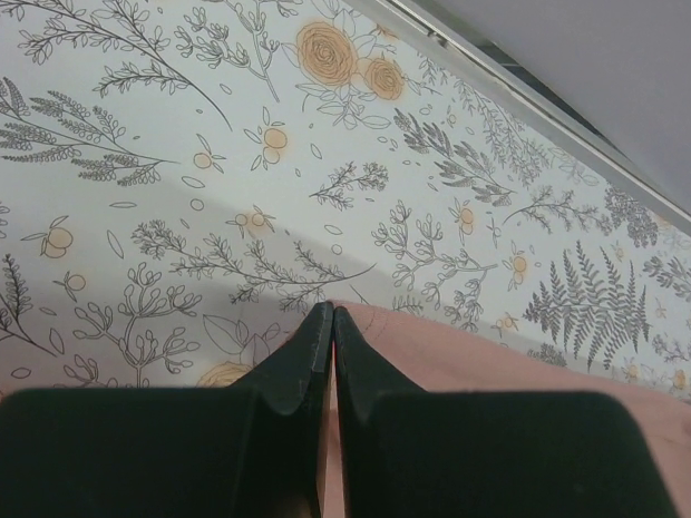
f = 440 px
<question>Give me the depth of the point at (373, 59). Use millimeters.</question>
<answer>274 millimeters</answer>
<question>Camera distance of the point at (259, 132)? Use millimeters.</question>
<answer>233 millimeters</answer>
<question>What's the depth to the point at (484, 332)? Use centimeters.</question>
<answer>29.3 centimeters</answer>
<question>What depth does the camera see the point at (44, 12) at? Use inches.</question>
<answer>7.5 inches</answer>
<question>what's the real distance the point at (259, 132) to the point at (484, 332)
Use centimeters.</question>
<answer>19.1 centimeters</answer>
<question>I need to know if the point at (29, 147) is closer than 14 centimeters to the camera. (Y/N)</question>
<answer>N</answer>
